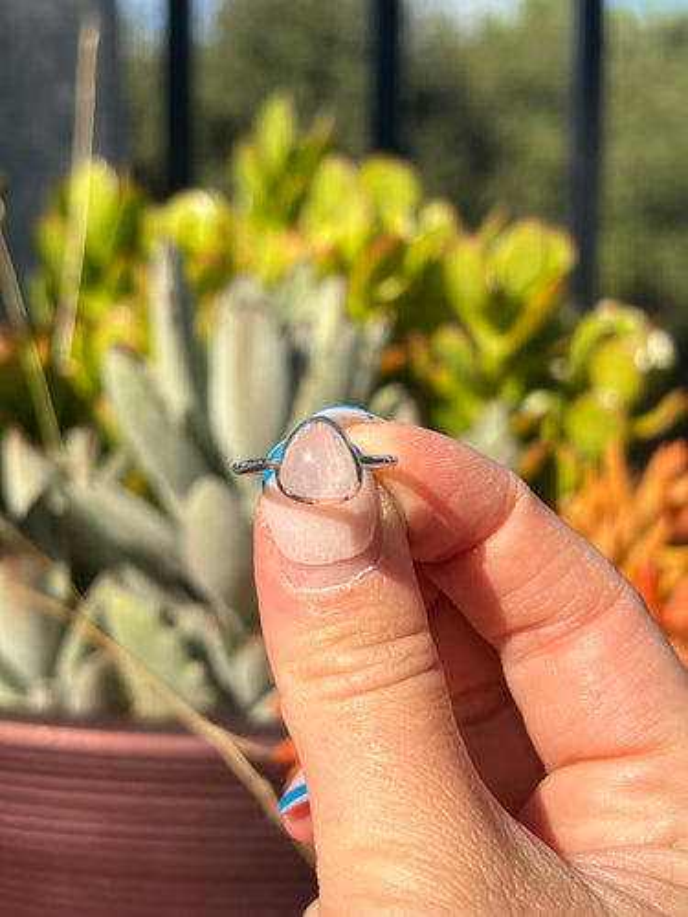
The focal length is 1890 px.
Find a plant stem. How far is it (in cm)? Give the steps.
Position in the image: (76, 200)
Edge pixels: (61, 373), (90, 17)
Size in pixels = √((90 - 61)² + (373 - 17)²) = 357 px
Physical size ≈ 12.7 cm
Depth = focal length · physical size / size in pixels = 1890 · 12.7 / 357 = 67.2 cm
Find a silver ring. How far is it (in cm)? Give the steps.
Position in the image: (309, 464)
Edge pixels: (232, 466), (395, 461)
Size in pixels = √((395 - 232)² + (466 - 461)²) = 163 px
Physical size ≈ 2.3 cm
Depth = focal length · physical size / size in pixels = 1890 · 2.3 / 163 = 26.7 cm
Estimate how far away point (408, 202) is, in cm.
77.3
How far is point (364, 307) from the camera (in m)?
0.641
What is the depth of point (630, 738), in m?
0.306
